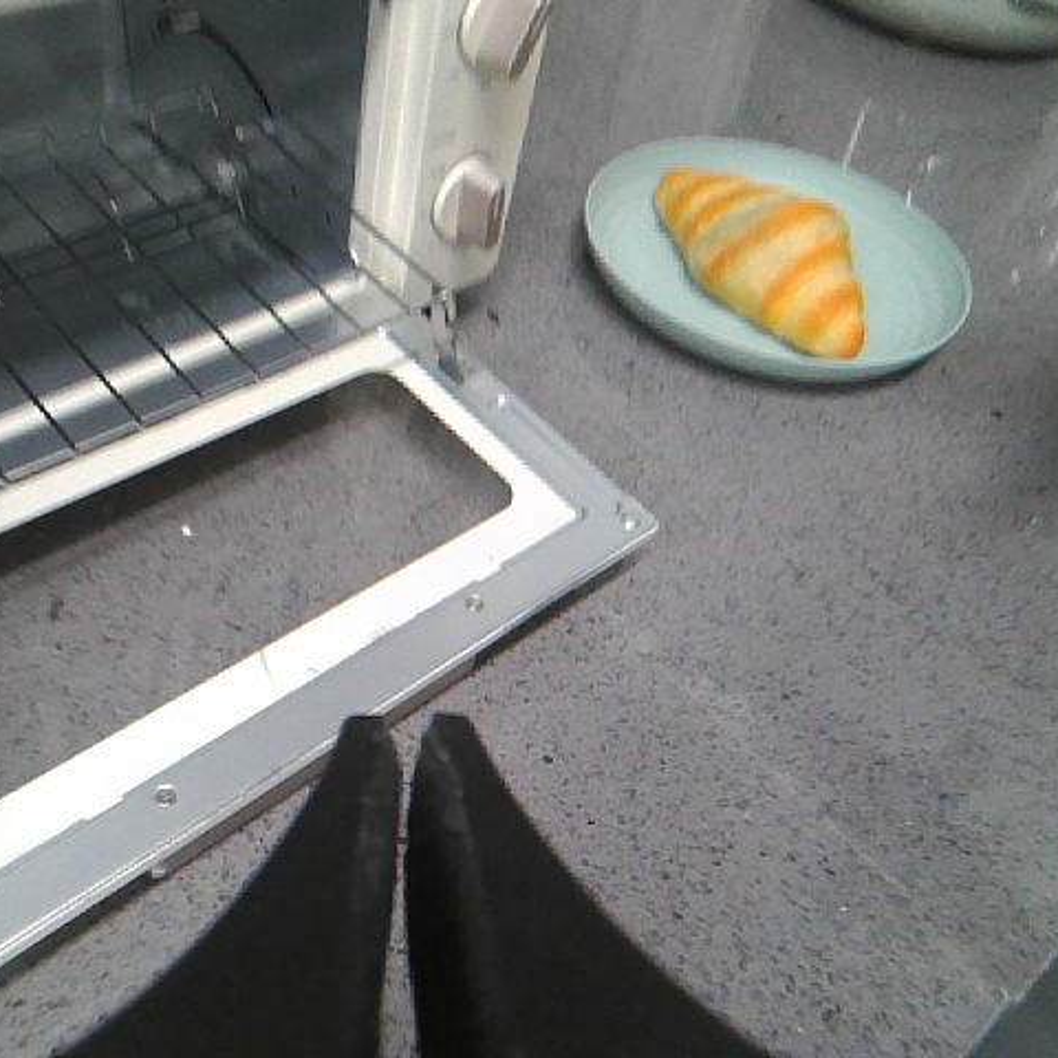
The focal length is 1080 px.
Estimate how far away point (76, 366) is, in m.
0.412
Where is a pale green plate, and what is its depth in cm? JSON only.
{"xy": [918, 281], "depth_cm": 58.9}
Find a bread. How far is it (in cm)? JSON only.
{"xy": [765, 247], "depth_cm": 54.2}
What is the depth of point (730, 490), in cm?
46.9
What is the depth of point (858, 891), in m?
0.349
